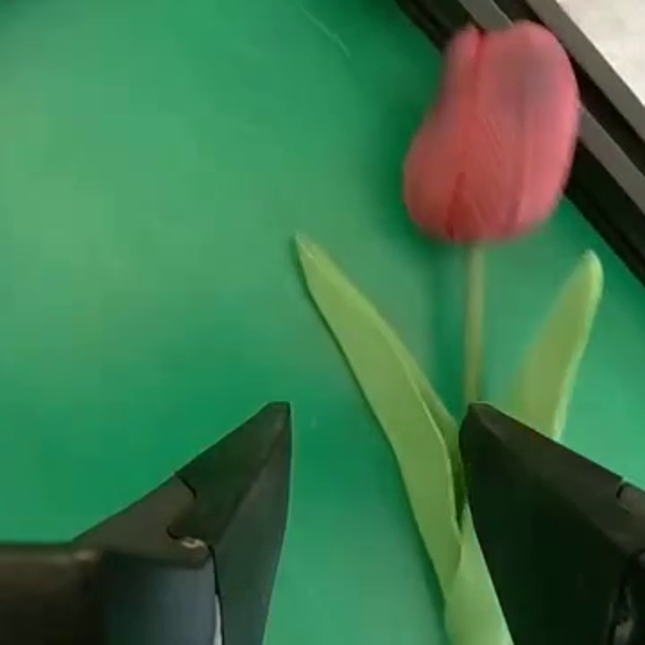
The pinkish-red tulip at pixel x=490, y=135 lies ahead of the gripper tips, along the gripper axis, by 3.0 cm.
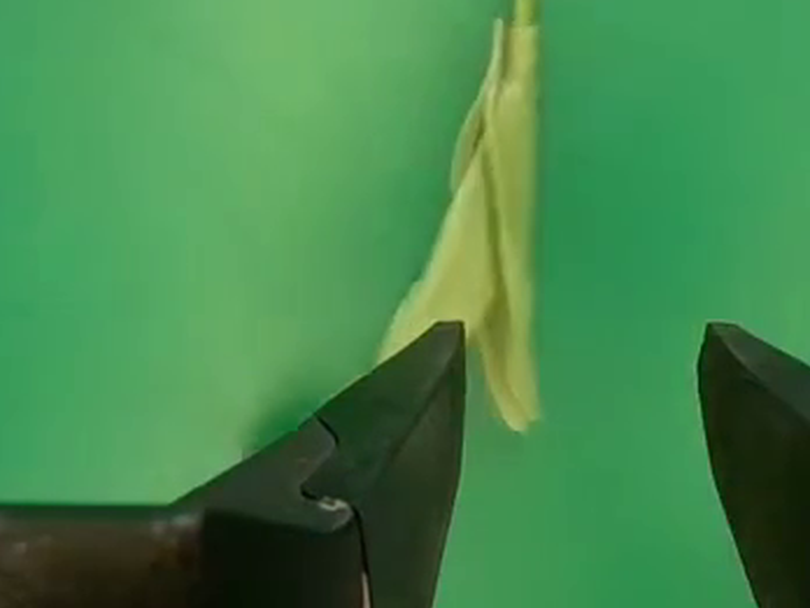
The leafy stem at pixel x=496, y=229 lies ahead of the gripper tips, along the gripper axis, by 6.9 cm.
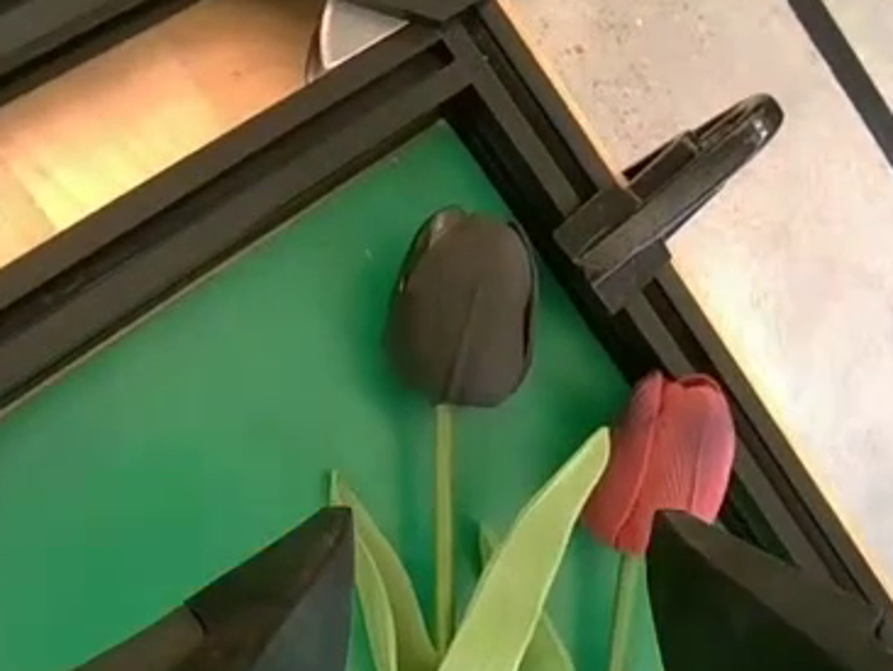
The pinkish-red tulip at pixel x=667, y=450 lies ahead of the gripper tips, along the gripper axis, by 7.7 cm.
